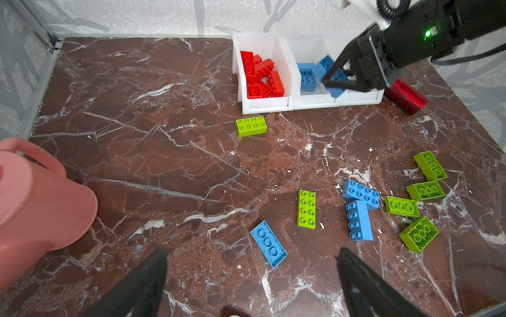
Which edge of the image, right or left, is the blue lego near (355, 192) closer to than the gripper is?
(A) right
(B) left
(A)
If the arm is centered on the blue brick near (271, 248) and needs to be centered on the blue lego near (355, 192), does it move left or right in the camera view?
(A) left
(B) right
(B)
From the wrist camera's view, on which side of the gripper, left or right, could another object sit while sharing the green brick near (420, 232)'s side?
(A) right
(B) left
(A)
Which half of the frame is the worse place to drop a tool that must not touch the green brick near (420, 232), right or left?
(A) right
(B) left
(A)
